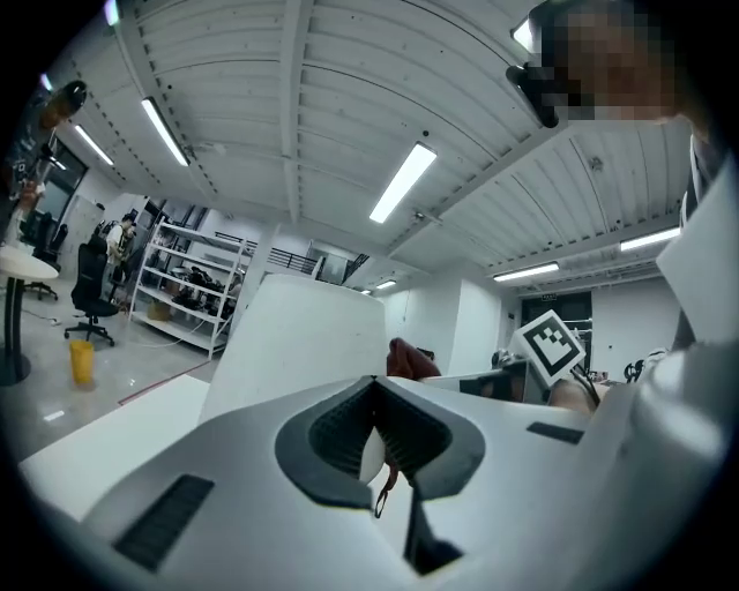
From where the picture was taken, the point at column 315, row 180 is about 2.2 m away.
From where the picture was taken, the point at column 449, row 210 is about 2.0 m away.
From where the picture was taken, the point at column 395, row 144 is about 1.5 m away.
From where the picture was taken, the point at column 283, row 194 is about 2.6 m away.
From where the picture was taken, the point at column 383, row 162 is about 1.7 m away.
